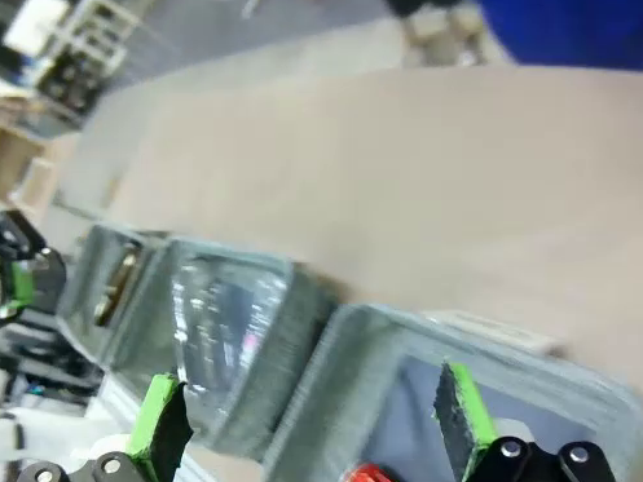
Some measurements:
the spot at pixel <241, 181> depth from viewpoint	744 millimetres.
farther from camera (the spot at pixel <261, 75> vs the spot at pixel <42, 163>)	The spot at pixel <261, 75>.
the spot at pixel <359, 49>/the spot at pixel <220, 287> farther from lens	The spot at pixel <359, 49>.
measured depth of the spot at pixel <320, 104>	695 millimetres.
